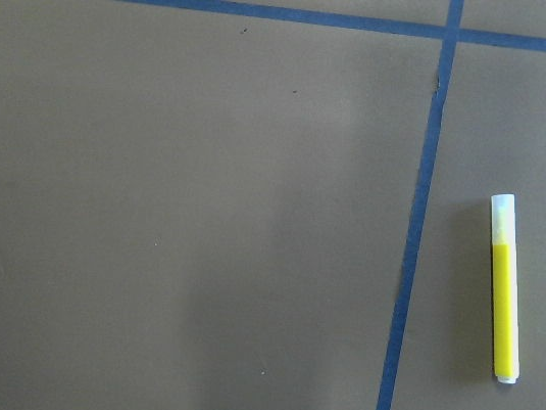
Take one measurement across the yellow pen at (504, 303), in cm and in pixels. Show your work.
Real span ≈ 13.2 cm
Edges: (502, 194), (507, 382)
Span in the image = √((507 − 502)² + (382 − 194)²) = 188 px
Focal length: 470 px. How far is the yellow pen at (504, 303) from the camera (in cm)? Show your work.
Distance = focal length × real span / span in the image = 470 × 13.2 / 188 = 33.0 cm
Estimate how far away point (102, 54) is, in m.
0.39
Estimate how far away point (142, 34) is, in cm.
38.6
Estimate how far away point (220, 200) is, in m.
0.37
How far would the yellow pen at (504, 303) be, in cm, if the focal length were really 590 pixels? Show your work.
Distance = focal length × real span / span in the image = 590 × 13.2 / 188 = 41.4 cm
